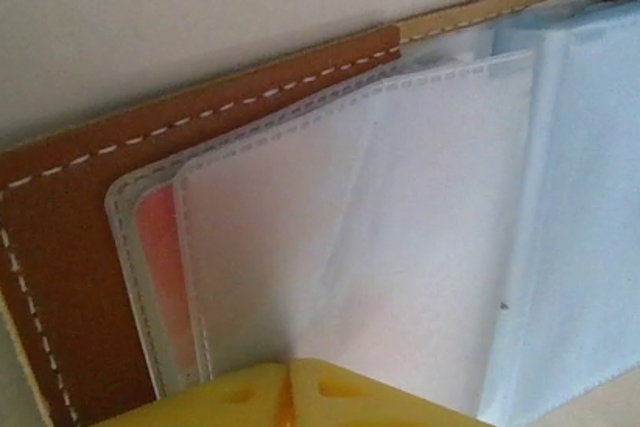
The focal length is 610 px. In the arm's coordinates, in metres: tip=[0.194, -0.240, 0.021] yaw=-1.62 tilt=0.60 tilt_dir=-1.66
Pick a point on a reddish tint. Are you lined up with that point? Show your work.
Reddish tint: at (159, 273)
Where the gripper would land if lowered straight down: (256, 360)
Gap right in the picture ≈ -0.017 m
Gap up in the picture ≈ 0.029 m
Picture right, in the arm's axes = (cos(yaw), sin(yaw)) = (cos(-1.62), sin(-1.62)) = (-0.049, -0.999)
Picture up, in the arm's axes = (-sin(yaw), cos(yaw)) = (0.999, -0.049)
Move = gap right * picture right + gap up * picture up = -0.017 * (-0.049, -0.999) + 0.029 * (0.999, -0.049) = (0.030, 0.016) m
Goal = tip + move = (0.194, -0.240) + (0.030, 0.016) = (0.224, -0.224) m
Distance to move = sqrt(0.030^2 + 0.016^2) = 0.034 m
Lined up (within 0.02 m)? 0.034 >= 0.02, so no
